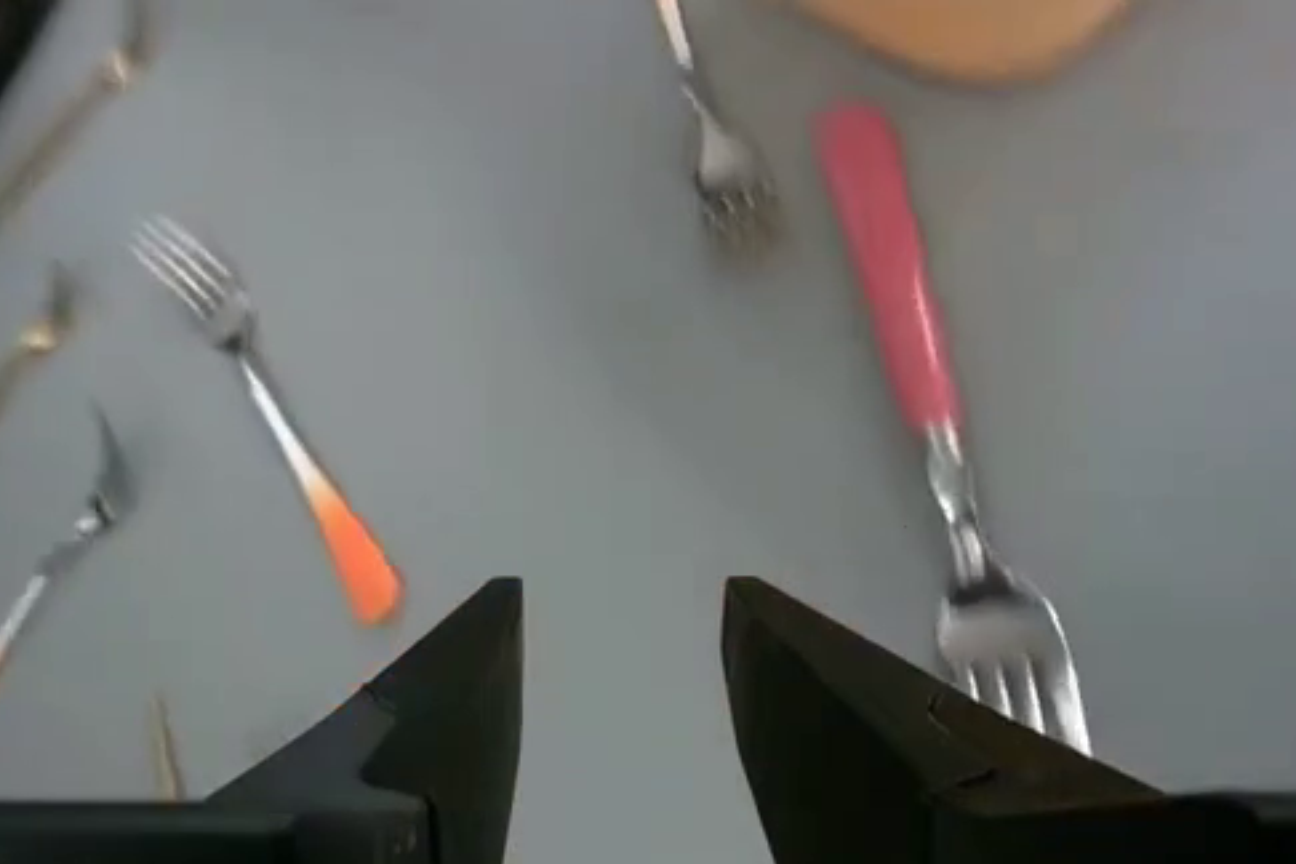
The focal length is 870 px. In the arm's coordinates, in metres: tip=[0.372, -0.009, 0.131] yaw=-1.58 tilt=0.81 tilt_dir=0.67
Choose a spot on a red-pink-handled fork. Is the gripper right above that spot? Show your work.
Red-pink-handled fork: at (905, 350)
Where the gripper would land: (895, 659)
Offset right in the image ≈ 0.011 m
Offset up in the image ≈ 0.074 m
Image right, in the arm's axes = (cos(yaw), sin(yaw)) = (cos(-1.58), sin(-1.58)) = (-0.009, -1.000)
Image up, in the arm's axes = (-sin(yaw), cos(yaw)) = (1.000, -0.009)
Move = offset right × image right + offset up × image up = 0.011 × (-0.009, -1.000) + 0.074 × (1.000, -0.009) = (0.074, -0.012) m
New position = tip + move = (0.372, -0.009) + (0.074, -0.012) = (0.446, -0.021) m
Length of the move = √(0.074² + (-0.012)²) = 0.075 m
Lined up (within 0.02 m)? 0.075 ≥ 0.02, so no
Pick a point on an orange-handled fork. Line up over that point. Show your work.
Orange-handled fork: at (268, 412)
Where the gripper would land: (895, 659)
Offset right in the image ≈ -0.218 m
Offset up in the image ≈ 0.095 m
Image right, in the arm's axes = (cos(yaw), sin(yaw)) = (cos(-1.58), sin(-1.58)) = (-0.009, -1.000)
Image up, in the arm's axes = (-sin(yaw), cos(yaw)) = (1.000, -0.009)
Move = offset right × image right + offset up × image up = -0.218 × (-0.009, -1.000) + 0.095 × (1.000, -0.009) = (0.097, 0.217) m
New position = tip + move = (0.372, -0.009) + (0.097, 0.217) = (0.469, 0.208) m
Length of the move = √(0.097² + 0.217²) = 0.238 m
Lined up before moving (within 0.02 m)? 0.238 ≥ 0.02, so no
